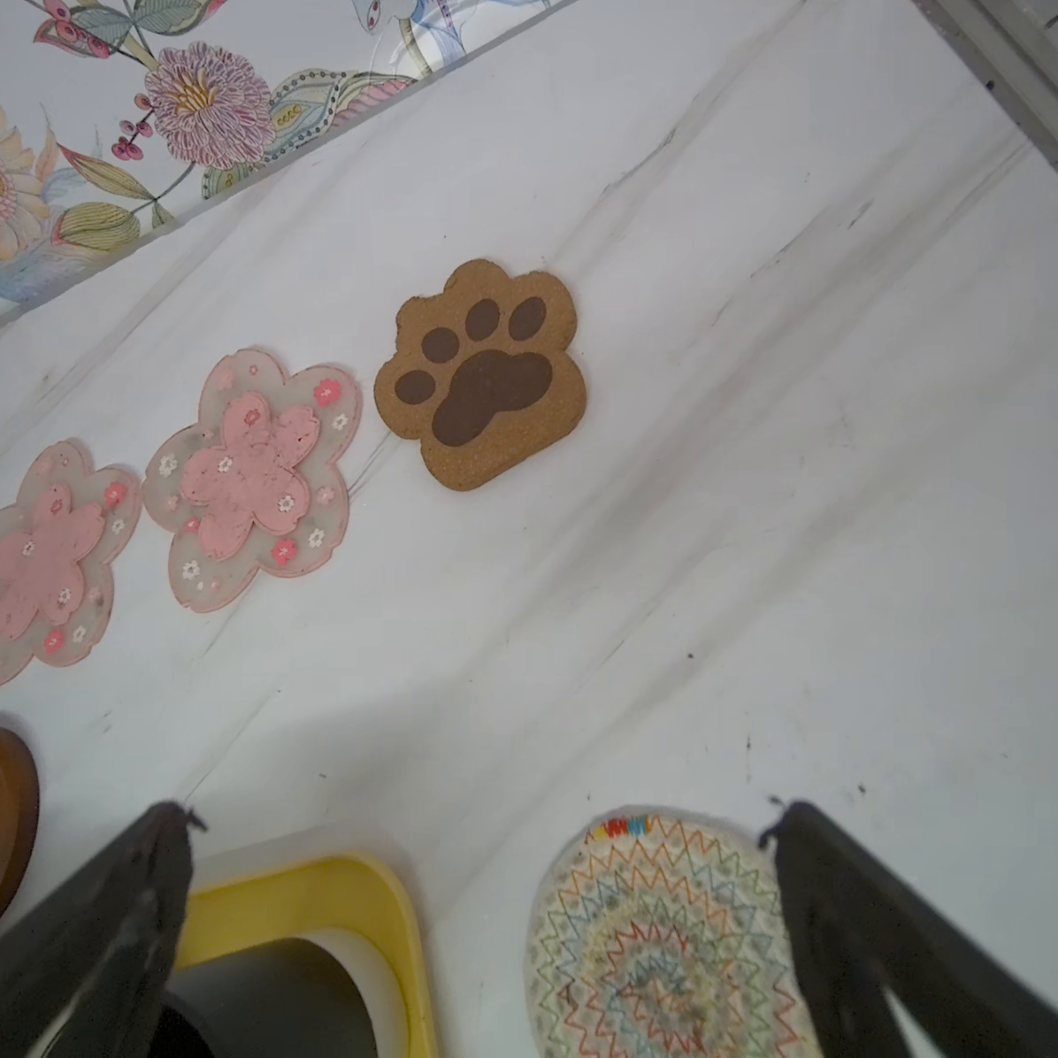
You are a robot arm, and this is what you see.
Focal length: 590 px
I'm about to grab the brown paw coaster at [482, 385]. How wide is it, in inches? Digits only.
4.5
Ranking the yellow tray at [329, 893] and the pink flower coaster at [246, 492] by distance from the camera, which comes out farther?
pink flower coaster
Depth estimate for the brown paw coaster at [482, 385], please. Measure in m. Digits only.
0.312
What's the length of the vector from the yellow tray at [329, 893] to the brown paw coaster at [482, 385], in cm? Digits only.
23.2
